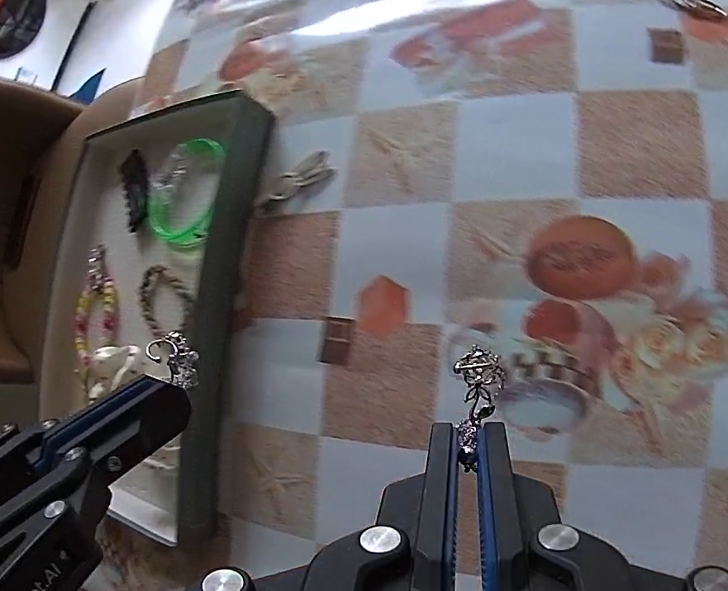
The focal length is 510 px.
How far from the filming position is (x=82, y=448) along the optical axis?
0.139 meters

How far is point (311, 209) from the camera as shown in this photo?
0.993 feet

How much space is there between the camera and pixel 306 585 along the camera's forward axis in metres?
0.068

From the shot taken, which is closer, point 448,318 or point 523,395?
point 523,395

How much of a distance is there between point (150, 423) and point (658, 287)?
21.8cm

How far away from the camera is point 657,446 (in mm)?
191

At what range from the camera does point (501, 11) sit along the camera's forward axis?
269 mm

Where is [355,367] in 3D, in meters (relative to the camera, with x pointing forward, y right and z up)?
(0.269, -0.005, -0.038)

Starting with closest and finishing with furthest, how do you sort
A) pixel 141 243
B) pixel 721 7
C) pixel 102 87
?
pixel 721 7, pixel 141 243, pixel 102 87

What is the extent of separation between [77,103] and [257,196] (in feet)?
2.302

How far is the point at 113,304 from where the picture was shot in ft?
1.217

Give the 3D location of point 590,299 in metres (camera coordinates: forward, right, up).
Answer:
(0.218, 0.104, -0.001)

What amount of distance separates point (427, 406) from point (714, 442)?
13.9 cm

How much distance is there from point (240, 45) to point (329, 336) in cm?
26.0

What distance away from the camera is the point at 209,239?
294 mm

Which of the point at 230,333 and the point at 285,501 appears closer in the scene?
the point at 285,501

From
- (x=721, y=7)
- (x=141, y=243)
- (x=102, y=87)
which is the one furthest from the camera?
(x=102, y=87)

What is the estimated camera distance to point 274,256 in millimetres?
309

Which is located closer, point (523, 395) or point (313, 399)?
point (523, 395)

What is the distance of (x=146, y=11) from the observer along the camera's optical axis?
1.619 meters

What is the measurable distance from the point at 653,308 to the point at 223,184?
25.0 cm

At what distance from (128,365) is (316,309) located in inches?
4.82

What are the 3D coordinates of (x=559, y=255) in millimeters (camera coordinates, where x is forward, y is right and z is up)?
(228, 92, 20)
